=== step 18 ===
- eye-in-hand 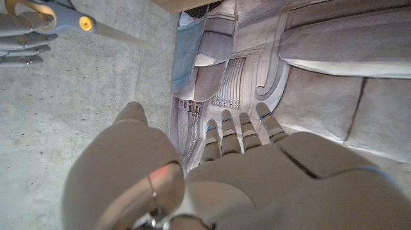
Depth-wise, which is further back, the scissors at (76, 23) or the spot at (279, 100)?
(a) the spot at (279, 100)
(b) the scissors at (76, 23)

(a)

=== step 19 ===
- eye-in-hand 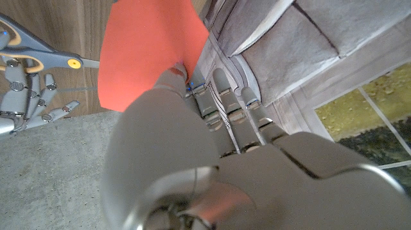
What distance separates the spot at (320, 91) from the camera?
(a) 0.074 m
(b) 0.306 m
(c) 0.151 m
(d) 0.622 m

(b)

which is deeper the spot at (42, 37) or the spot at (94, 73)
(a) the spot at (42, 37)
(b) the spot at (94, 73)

(b)

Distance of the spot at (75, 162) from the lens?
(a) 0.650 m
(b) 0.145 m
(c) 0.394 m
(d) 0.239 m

(a)

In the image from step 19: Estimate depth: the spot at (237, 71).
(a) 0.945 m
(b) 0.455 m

(b)

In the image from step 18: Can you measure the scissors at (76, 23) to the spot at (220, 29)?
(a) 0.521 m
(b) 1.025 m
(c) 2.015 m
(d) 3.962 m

(a)

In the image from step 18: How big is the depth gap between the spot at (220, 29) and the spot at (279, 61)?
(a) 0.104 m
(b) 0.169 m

(b)

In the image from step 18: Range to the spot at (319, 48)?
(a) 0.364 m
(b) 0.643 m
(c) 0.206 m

(a)

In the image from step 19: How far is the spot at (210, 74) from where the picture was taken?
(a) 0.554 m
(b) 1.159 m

(a)

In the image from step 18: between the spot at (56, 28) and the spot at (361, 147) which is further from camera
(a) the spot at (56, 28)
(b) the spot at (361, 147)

(b)

